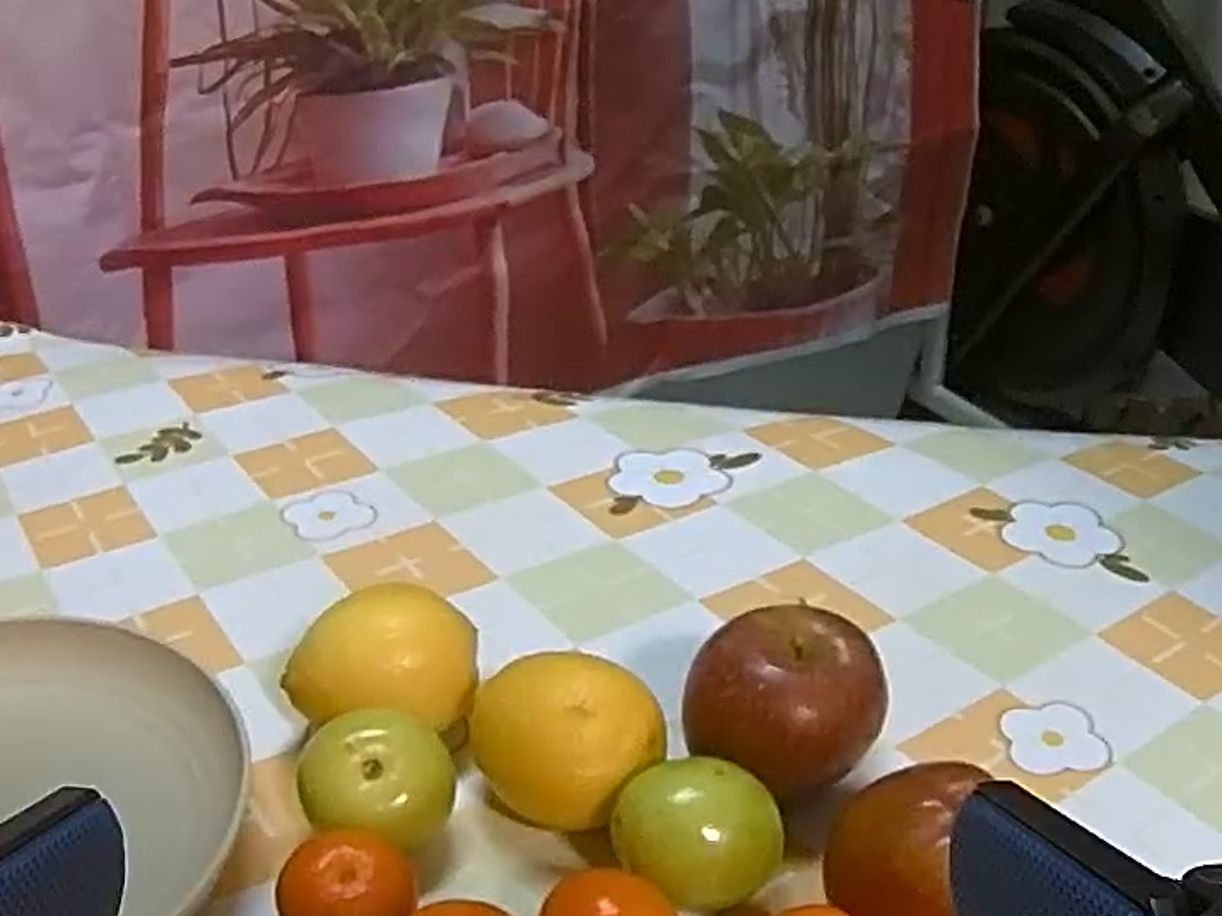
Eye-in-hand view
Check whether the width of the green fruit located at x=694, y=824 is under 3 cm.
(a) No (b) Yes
a
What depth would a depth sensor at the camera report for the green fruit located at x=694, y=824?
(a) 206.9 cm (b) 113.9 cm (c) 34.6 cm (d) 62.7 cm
c
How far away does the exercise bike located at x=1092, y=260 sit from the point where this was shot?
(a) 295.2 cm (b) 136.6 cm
b
